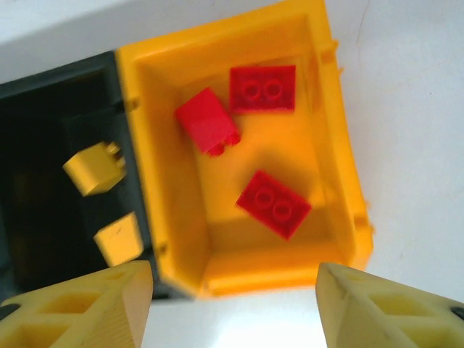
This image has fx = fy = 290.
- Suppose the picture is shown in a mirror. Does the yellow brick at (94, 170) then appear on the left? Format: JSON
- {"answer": "no"}
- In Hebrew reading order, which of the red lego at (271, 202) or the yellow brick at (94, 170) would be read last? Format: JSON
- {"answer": "the yellow brick"}
